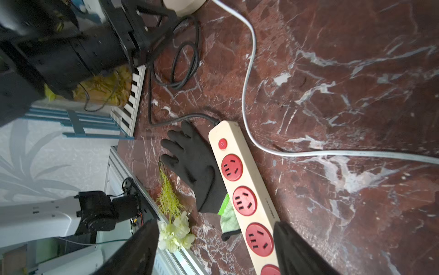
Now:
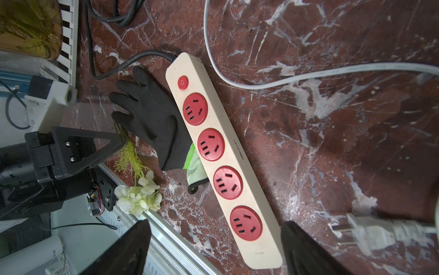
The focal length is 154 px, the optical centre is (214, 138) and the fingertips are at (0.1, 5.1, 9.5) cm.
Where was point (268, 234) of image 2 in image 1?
out of view
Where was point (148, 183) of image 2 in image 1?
[182, 224]
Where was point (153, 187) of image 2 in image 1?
[186, 229]
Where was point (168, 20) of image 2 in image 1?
[212, 89]
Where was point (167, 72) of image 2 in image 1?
[210, 133]
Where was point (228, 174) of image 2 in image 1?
[259, 231]
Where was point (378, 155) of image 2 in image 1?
[417, 242]
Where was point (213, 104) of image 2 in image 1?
[248, 165]
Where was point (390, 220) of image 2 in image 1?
out of view
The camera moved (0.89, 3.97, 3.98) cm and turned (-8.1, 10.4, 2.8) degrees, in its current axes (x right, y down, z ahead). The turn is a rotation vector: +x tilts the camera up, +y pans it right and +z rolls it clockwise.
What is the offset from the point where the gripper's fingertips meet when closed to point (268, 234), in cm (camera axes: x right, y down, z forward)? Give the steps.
Same point in image 1: out of view, so can't triangulate
Estimated depth ≈ 16.0 cm
Right of the camera ≈ 5.6 cm
Down from the camera ≈ 9.3 cm
From the fingertips = (right, down, depth) − fingertips = (5.6, 9.3, 16.0) − (0.1, 5.1, 9.5) = (5.5, 4.2, 6.5) cm
Is that point where the fingertips would close? no
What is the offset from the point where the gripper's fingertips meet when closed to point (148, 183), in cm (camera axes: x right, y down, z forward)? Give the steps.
Same point in image 1: (182, 224)
Lens distortion: small, but non-square pixels can throw off triangulation
Estimated depth ≈ 28.0 cm
Right of the camera ≈ -11.9 cm
Down from the camera ≈ 7.6 cm
From the fingertips = (right, down, depth) − fingertips = (-11.9, 7.6, 28.0) − (0.1, 5.1, 9.5) = (-12.0, 2.5, 18.5) cm
Is that point where the fingertips would close? no
